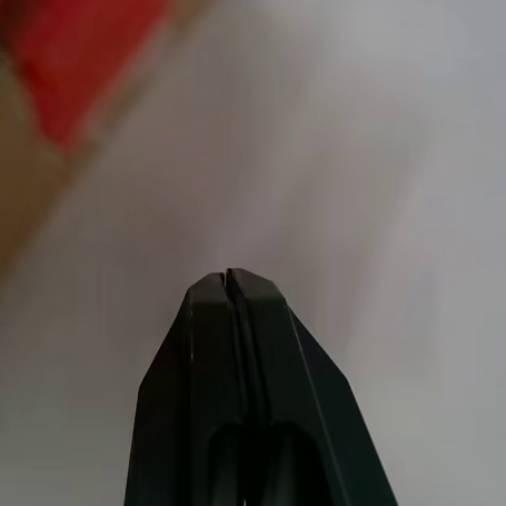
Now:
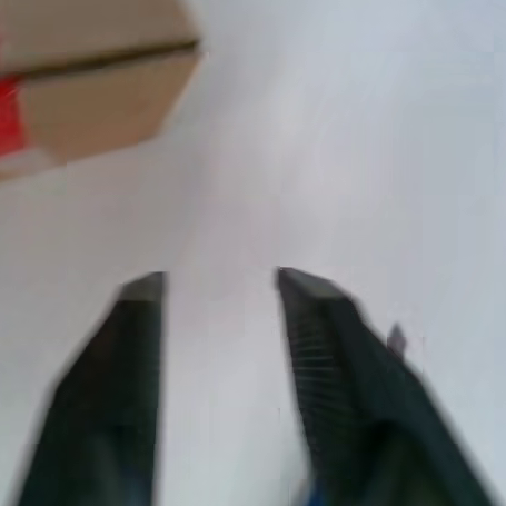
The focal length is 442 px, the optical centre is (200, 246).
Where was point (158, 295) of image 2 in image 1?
on the gripper
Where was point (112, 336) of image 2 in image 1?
on the gripper
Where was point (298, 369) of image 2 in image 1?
on the gripper
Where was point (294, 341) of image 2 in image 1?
on the gripper
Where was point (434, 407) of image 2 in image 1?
on the gripper
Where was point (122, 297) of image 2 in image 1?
on the gripper
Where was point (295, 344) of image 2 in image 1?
on the gripper
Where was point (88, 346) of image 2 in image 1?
on the gripper
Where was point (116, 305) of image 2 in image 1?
on the gripper
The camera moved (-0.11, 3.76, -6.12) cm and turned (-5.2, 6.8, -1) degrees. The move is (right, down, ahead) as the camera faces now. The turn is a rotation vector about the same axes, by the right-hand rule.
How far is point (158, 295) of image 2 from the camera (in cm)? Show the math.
Match in image 1: it moves with the camera, so can't triangulate
Estimated depth ≈ 8.4 cm
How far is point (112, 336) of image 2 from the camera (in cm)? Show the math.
Match in image 1: it moves with the camera, so can't triangulate
Estimated depth ≈ 7.2 cm
